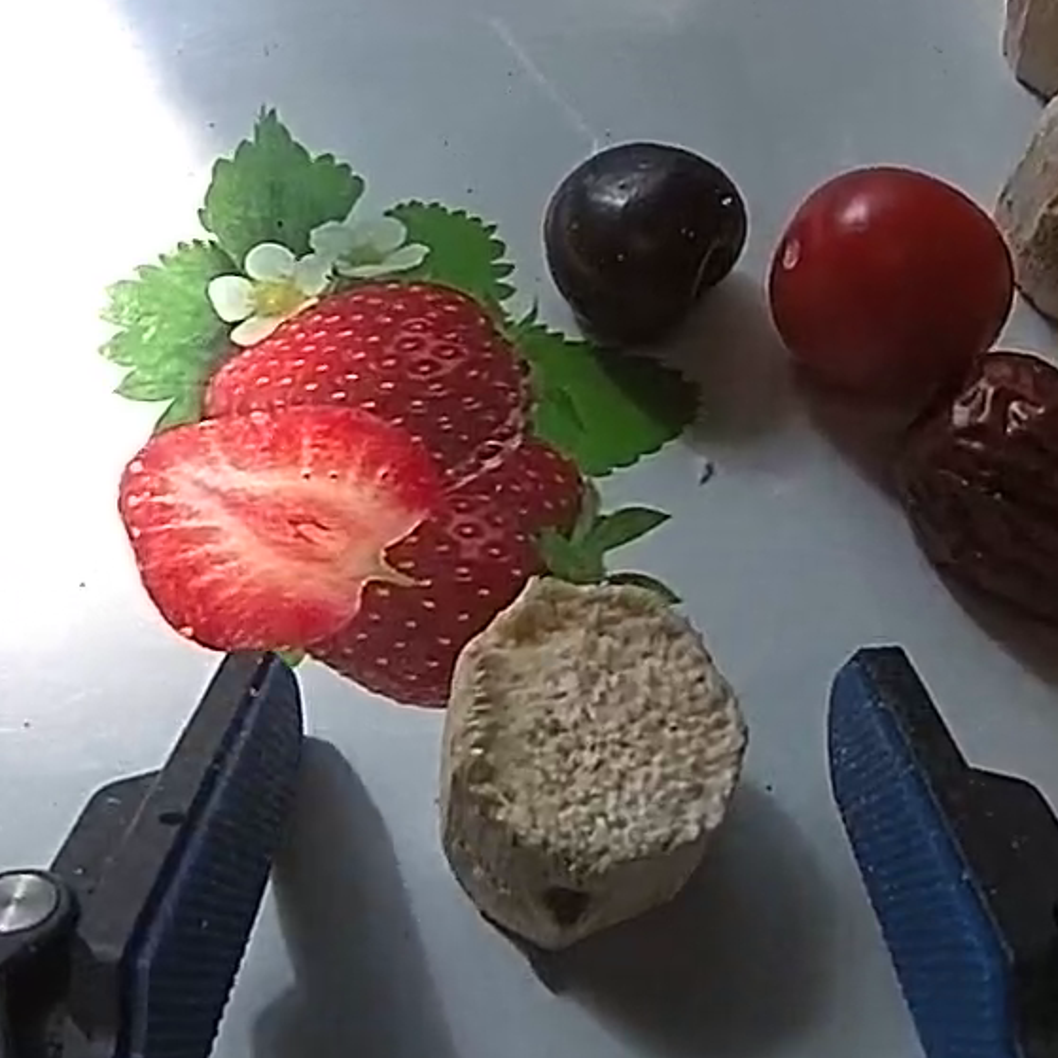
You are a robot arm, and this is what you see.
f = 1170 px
Spin the picture a full turn in its own plane. Which side of the pale crumbly chunk is the red tomato at (890, 281) on then, right or left? right
Suppose the photo is turned upside down. Does the dark plum end up nearer the top than the pale crumbly chunk? no
If the photo is revealed on screen with an upward wipe, which of the pale crumbly chunk or the dark plum shows up first? the pale crumbly chunk
Sweeping a sheet leftward across the whole view, which ends up covered first: the red tomato at (890, 281) or the dark plum? the red tomato
